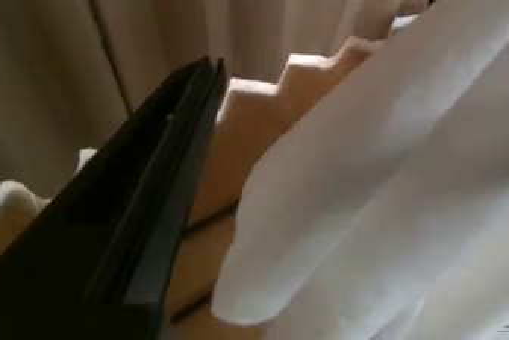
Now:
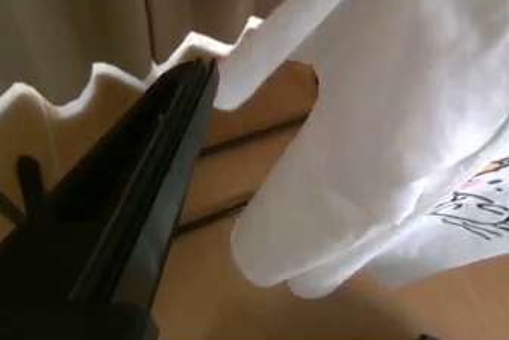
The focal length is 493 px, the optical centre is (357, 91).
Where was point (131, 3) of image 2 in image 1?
[104, 88]
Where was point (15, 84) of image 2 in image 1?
[3, 183]
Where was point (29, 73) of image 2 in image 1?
[13, 172]
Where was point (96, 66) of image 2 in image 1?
[83, 152]
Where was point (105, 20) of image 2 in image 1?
[81, 108]
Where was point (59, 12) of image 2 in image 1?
[34, 110]
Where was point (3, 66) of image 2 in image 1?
out of view
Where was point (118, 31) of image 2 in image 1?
[97, 115]
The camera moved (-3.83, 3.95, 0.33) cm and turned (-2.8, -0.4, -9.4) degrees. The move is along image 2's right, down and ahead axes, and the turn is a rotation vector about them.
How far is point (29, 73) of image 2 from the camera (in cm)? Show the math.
Match in image 1: (13, 172)
Lens distortion: small
Corrected for the turn = (13, 172) rotated by (2.8, 0.4, 9.4) degrees = (13, 91)
Parallax in y = 91 - 73 = 18 px
Pixels from centre = 91 - 91 = 0 px
Depth = (focal length × move down - pixels from centre × move ahead) / parallax = (493 × 3.95 - 0 × 0.33) / 18 = (1947.35 - 0) / 18 = 1947.35 / 18 = 108.2 cm
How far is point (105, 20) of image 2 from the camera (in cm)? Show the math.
Match in image 1: (81, 108)
Lens distortion: small
Corrected for the turn = (81, 108) rotated by (2.8, 0.4, 9.4) degrees = (88, 39)
Parallax in y = 39 - 20 = 19 px
Pixels from centre = 39 - 91 = -52 px
Depth = (focal length × move down - pixels from centre × move ahead) / parallax = (493 × 3.95 - (-52) × 0.33) / 19 = (1947.35 - (-17.16)) / 19 = 1964.51 / 19 = 103.4 cm
